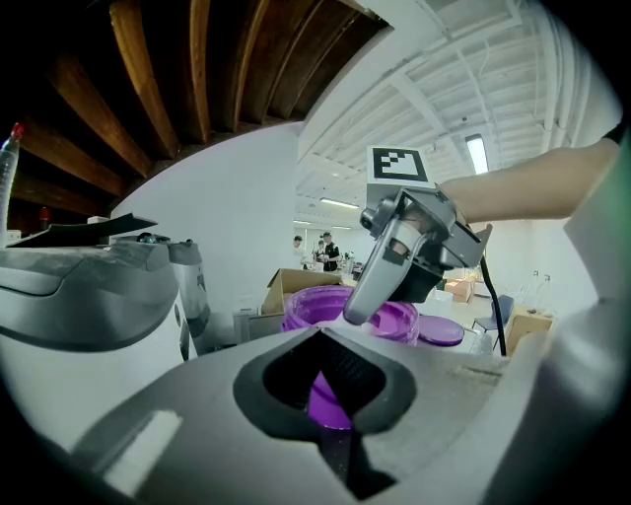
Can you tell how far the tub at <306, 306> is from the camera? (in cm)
23.0 cm.

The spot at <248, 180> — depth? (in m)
1.165 m.

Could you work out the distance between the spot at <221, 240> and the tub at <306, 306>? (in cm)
118.4 cm.

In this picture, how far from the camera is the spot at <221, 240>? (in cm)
110.4 cm.

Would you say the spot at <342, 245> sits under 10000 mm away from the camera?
Yes.

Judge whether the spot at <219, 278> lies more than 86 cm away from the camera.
Yes.

